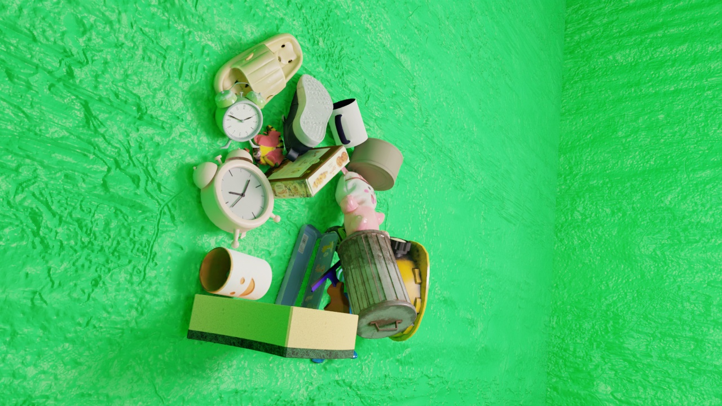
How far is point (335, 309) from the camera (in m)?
1.179
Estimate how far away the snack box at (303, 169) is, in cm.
105.0
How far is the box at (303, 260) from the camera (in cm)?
112.1
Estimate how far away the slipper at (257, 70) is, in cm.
103.4
